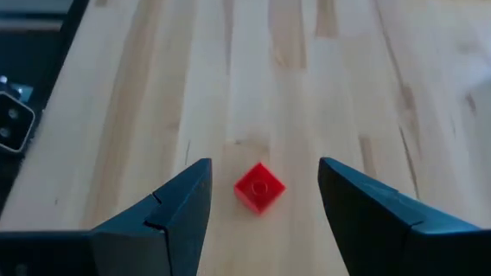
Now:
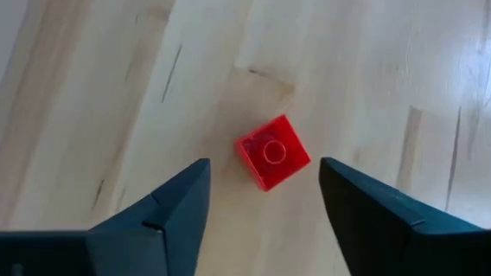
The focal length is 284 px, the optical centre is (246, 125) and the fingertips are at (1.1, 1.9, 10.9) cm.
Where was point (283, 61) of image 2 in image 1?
[257, 131]
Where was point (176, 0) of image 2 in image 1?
[182, 115]
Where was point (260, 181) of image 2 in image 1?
[253, 208]
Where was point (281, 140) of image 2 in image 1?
[262, 179]
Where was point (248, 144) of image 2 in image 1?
[241, 185]
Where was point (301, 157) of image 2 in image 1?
[278, 186]
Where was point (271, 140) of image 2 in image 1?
[255, 180]
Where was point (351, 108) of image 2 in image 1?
[312, 149]
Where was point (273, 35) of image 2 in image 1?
[246, 118]
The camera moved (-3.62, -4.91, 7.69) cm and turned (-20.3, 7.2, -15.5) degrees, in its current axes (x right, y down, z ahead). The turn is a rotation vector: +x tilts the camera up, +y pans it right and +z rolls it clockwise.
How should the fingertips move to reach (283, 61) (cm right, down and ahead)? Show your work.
In image 1: (257, 131)
Lens distortion: small
Corrected for the turn = (257, 131) rotated by (20.3, -7.2, 15.5) degrees = (233, 26)
Shift in x = 233 - 283 = -50 px
Pixels from centre = 233 - 246 = -13 px
Depth = (focal length × move right - pixels from centre × move ahead) / shift = (284 × (-3.62) - (-13) × 7.69) / (-50) = (-1028.08 - (-99.97)) / (-50) = -928.11 / (-50) = 18.6 cm
Right of the camera = (x - centre x) × depth / focal length = (283 - 246) × 18.6 / 284 = 2.4 cm
Down from the camera = (y - centre y) × depth / focal length = (61 - 125) × 18.6 / 284 = -4.2 cm
Offset = (right, down, depth) - fingertips = (2.4, -4.2, 18.6) - (1.1, 1.9, 10.9) = (1.3, -6.1, 7.7) cm
Would the fingertips close on that exact spot? no
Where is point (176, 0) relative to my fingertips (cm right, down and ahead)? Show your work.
In image 1: (182, 115)
Lens distortion: small
Corrected for the turn = (182, 115) rotated by (20.3, -7.2, 15.5) degrees = (156, -18)
Shift in x = 156 - 176 = -20 px
Pixels from centre = 156 - 246 = -90 px
Depth = (focal length × move right - pixels from centre × move ahead) / shift = (284 × (-3.62) - (-90) × 7.69) / (-20) = (-1028.08 - (-692.1)) / (-20) = -335.98 / (-20) = 16.8 cm
Right of the camera = (x - centre x) × depth / focal length = (176 - 246) × 16.8 / 284 = -4.1 cm
Down from the camera = (y - centre y) × depth / focal length = (0 - 125) × 16.8 / 284 = -7.4 cm
Offset = (right, down, depth) - fingertips = (-4.1, -7.4, 16.8) - (1.1, 1.9, 10.9) = (-5.2, -9.3, 5.9) cm
Would the fingertips close on that exact spot? no
